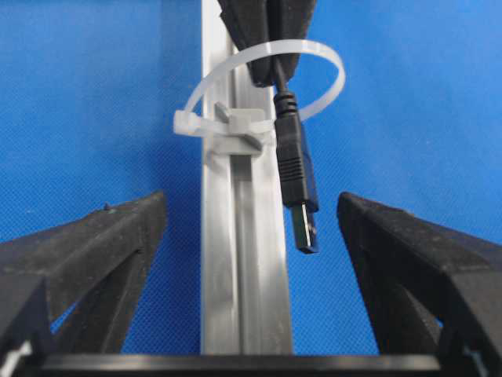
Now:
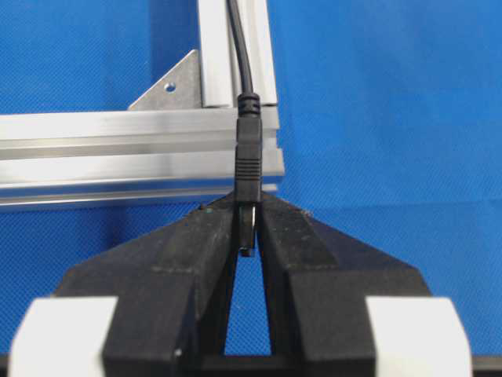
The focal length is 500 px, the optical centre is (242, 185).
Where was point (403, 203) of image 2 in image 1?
out of view
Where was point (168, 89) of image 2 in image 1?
out of view
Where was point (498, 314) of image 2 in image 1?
out of view
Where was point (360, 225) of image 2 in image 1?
out of view
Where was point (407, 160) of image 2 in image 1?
out of view
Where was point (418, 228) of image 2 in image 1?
out of view
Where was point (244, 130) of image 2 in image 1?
moved
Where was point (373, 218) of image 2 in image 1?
out of view
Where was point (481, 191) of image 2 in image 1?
out of view
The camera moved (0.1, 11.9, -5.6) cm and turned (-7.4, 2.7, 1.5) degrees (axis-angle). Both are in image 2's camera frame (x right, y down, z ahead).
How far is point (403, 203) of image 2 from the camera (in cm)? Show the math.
Match in image 1: out of view, so can't triangulate
Depth by eye ≈ 21.6 cm
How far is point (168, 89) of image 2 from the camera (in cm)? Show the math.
Match in image 1: out of view, so can't triangulate
Depth by eye ≈ 20.2 cm
